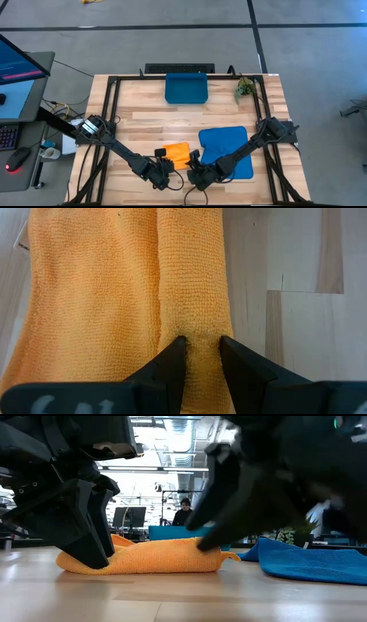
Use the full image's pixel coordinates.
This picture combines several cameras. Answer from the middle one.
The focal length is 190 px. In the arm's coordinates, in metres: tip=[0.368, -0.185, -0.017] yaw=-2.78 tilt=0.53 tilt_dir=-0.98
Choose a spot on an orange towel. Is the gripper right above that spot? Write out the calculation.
Orange towel: pixel (114, 293)
Spot straight below the gripper: (202, 345)
Gap right in the picture ≈ -0.060 m
Gap up in the picture ≈ 0.036 m
Picture right, in the arm's axes = (cos(yaw), sin(yaw)) = (cos(-2.78), sin(-2.78)) = (-0.935, -0.354)
Picture up, in the arm's axes = (-sin(yaw), cos(yaw)) = (0.354, -0.935)
Move = gap right × picture right + gap up × picture up = -0.060 × (-0.935, -0.354) + 0.036 × (0.354, -0.935) = (0.069, -0.012) m
Target = tip + move = (0.368, -0.185) + (0.069, -0.012) = (0.437, -0.197) m
Length of the move = √(0.069² + (-0.012)²) = 0.070 m
Lined up (within 0.02 m)? 0.070 ≥ 0.02, so no
